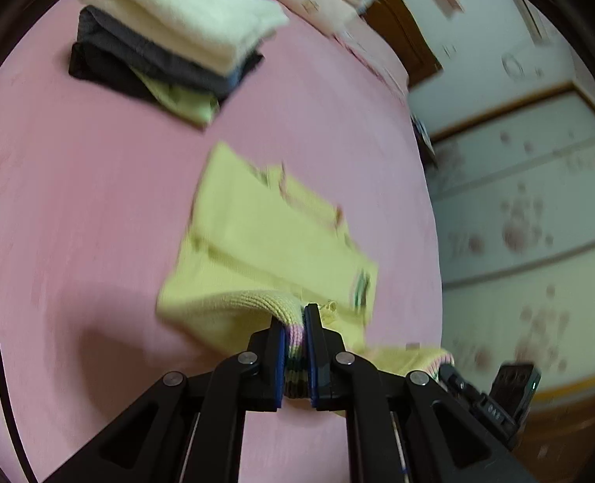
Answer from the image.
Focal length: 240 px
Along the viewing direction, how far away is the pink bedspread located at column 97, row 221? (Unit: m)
0.159

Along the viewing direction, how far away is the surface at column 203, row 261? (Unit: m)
0.214

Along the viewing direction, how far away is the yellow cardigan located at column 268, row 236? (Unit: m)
0.279

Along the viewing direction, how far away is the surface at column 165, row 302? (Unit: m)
0.177

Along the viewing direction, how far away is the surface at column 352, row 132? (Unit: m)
0.566

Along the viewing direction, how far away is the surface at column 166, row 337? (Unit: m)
0.175

